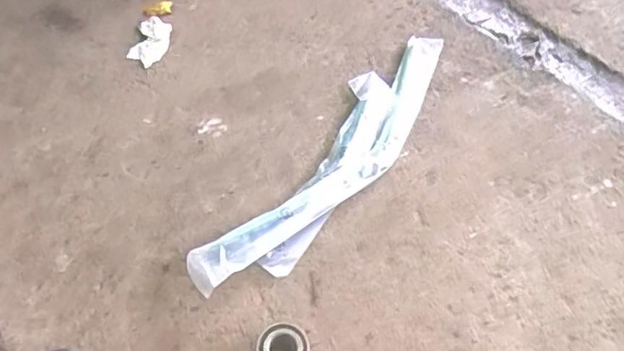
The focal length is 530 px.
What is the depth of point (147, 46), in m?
0.88
